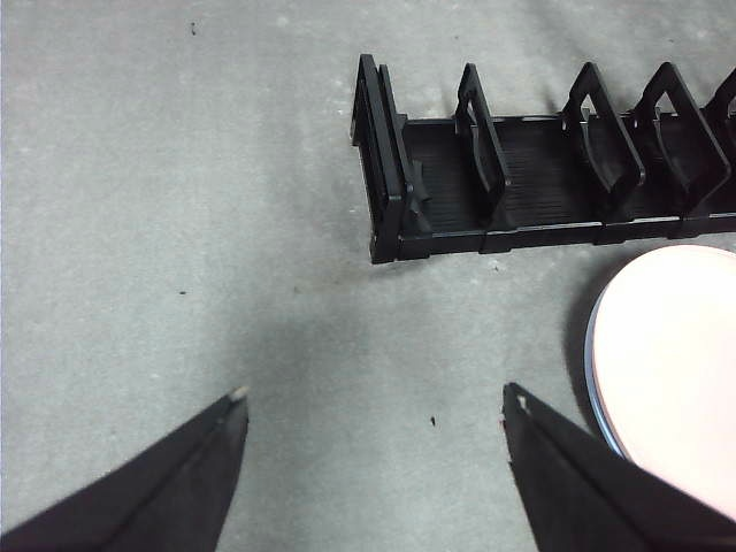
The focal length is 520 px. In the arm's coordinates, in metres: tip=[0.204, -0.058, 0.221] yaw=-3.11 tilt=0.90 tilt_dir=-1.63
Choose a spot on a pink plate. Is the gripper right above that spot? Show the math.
Pink plate: at (673, 368)
Going straight down, the gripper lands at: (339, 512)
Gap right in the picture ≈ 0.222 m
Gap up in the picture ≈ 0.090 m
Picture right, in the arm's axes = (cos(yaw), sin(yaw)) = (cos(-3.11), sin(-3.11)) = (-1.000, -0.032)
Picture up, in the arm's axes = (-sin(yaw), cos(yaw)) = (0.032, -1.000)
Move = gap right * picture right + gap up * picture up = 0.222 * (-1.000, -0.032) + 0.090 * (0.032, -1.000) = (-0.219, -0.097) m
Target = tip + move = (0.204, -0.058) + (-0.219, -0.097) = (-0.015, -0.155) m
Length of the move = sqrt((-0.219)^2 + (-0.097)^2) = 0.240 m
Lined up (within 0.02 m)? 0.240 >= 0.02, so no
